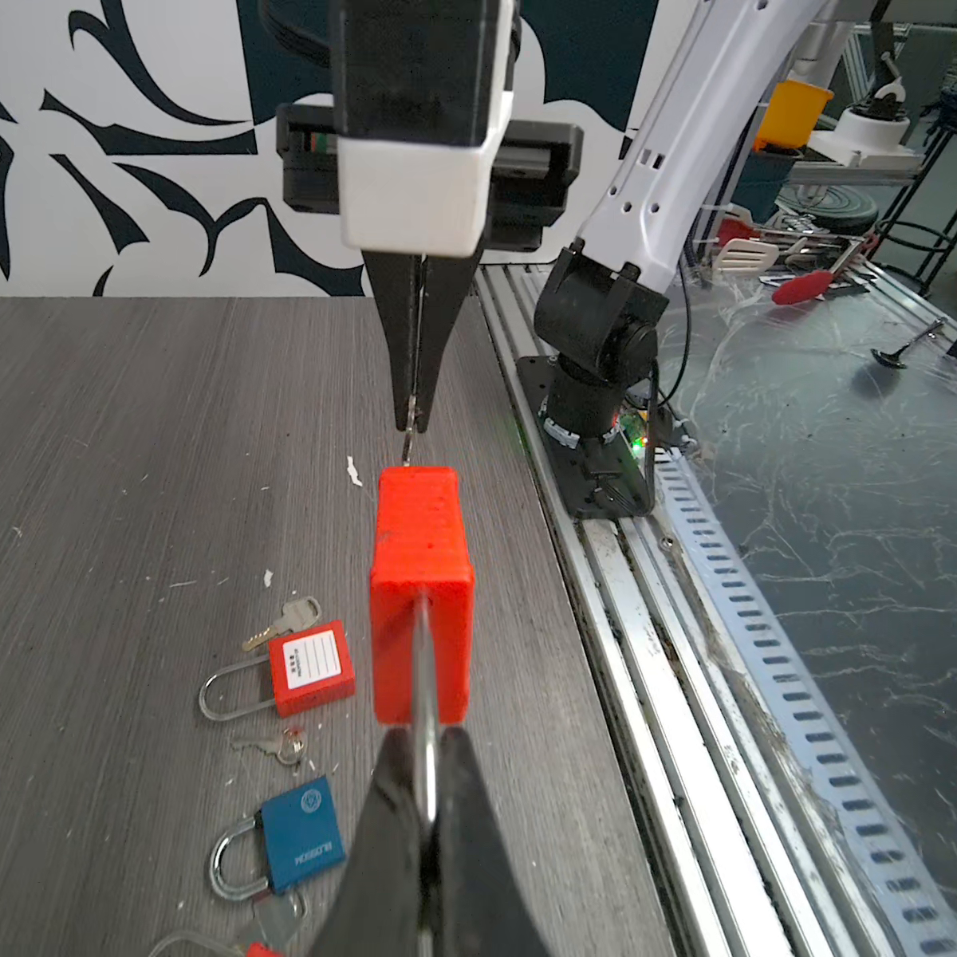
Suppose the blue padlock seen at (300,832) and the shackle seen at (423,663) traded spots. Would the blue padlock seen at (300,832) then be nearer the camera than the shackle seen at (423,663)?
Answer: yes
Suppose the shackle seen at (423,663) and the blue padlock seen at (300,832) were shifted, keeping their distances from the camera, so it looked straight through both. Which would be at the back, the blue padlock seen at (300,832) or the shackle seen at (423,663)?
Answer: the blue padlock
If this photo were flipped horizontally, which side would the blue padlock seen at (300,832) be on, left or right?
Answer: right
